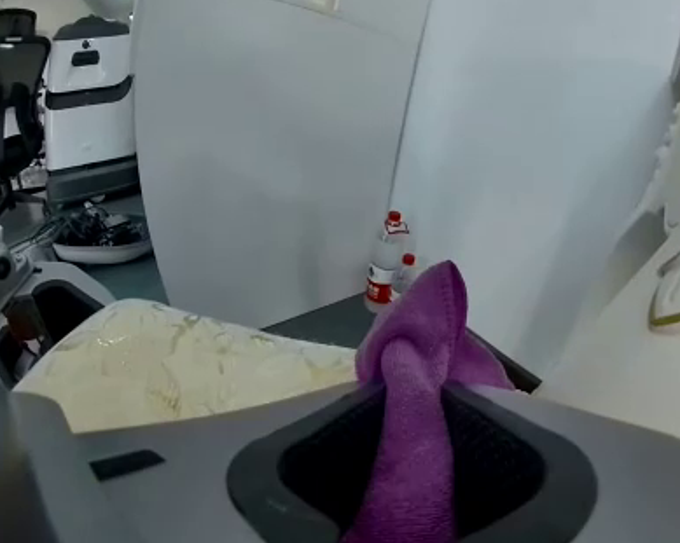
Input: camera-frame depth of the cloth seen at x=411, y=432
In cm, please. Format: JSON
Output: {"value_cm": 9.5}
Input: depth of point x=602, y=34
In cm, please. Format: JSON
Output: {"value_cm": 19.2}
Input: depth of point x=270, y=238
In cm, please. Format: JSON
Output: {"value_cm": 62.2}
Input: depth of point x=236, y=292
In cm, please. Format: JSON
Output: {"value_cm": 64.7}
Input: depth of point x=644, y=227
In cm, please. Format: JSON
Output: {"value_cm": 18.1}
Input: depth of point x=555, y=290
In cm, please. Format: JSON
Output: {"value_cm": 39.9}
